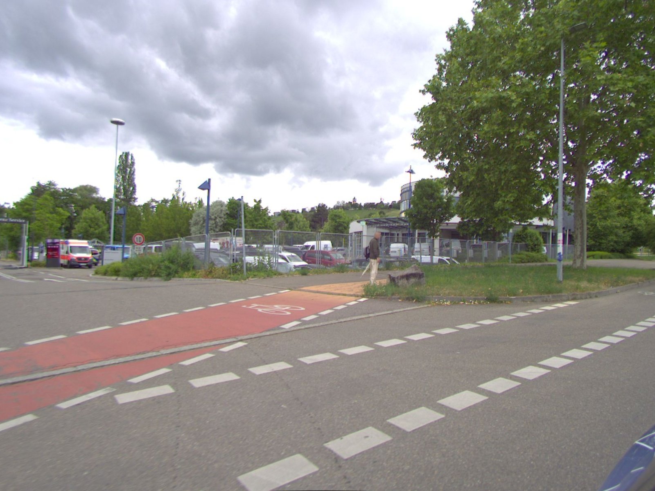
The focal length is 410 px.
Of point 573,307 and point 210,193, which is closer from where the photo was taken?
point 573,307

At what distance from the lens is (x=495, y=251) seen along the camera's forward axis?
35.5 meters

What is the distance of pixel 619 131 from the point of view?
13311mm

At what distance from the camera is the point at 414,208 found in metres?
39.9

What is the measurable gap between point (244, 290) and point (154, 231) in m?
73.1

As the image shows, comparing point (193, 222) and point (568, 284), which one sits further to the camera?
point (193, 222)

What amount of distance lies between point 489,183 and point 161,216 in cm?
7293

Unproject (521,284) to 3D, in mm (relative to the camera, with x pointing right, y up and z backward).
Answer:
(5454, -1052, -11510)

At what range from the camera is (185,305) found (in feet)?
28.3

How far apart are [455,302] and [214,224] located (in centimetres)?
5685

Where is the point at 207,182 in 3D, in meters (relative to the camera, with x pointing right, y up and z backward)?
(-5.10, 2.58, -17.17)

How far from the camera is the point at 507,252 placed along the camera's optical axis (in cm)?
3715

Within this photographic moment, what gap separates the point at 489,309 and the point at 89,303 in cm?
877

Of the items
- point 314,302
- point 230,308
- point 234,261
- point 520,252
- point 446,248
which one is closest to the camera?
point 230,308

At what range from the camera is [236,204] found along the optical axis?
212 ft

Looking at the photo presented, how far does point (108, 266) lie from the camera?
23584 millimetres

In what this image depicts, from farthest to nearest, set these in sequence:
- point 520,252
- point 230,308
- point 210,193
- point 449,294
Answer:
1. point 520,252
2. point 210,193
3. point 449,294
4. point 230,308

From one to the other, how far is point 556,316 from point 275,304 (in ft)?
19.1

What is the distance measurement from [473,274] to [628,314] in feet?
20.1

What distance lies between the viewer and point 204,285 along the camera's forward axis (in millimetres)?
12339

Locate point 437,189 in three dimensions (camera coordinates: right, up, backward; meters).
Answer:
(10.54, 5.19, -38.99)

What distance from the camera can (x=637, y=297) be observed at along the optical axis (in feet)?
37.1

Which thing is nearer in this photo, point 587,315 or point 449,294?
point 587,315
